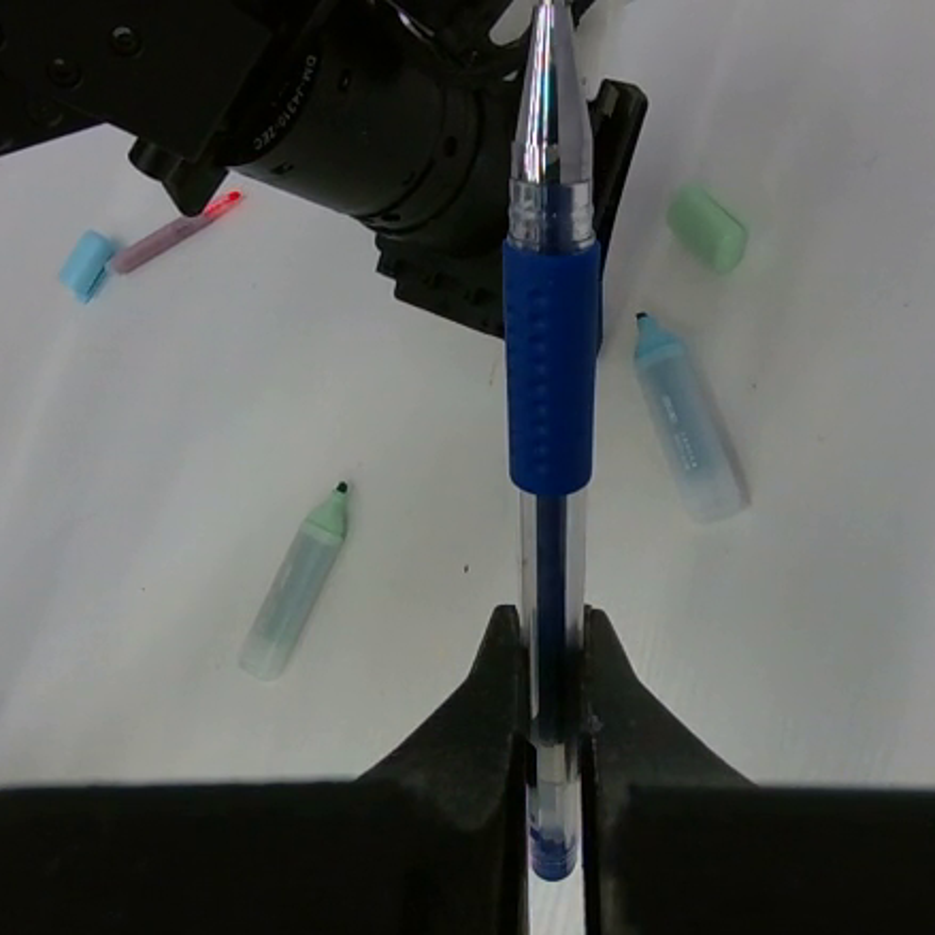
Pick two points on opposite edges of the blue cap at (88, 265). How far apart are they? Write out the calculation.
True span ≈ 4.1 cm
Edges: (72, 292), (105, 237)
Span in the image = √((105 − 72)² + (292 − 237)²) = 64 px
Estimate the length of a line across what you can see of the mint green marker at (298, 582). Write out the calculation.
True span ≈ 10.4 cm
Edges: (254, 676), (345, 483)
Span in the image = √((345 − 254)² + (676 − 483)²) = 213 px
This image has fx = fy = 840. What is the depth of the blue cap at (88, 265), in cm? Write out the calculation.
Distance from the camera = focal length × true span / span in the image = 840 × 4.1 / 64 = 53.8 cm
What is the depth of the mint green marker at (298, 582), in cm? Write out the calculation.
Distance from the camera = focal length × true span / span in the image = 840 × 10.4 / 213 = 41.0 cm
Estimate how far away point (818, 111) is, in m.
0.379
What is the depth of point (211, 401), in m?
0.475
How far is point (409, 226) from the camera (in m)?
0.259
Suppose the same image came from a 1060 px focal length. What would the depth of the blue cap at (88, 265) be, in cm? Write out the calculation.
Distance from the camera = focal length × true span / span in the image = 1060 × 4.1 / 64 = 67.9 cm
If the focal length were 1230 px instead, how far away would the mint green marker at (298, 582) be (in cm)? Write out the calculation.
Distance from the camera = focal length × true span / span in the image = 1230 × 10.4 / 213 = 60.1 cm
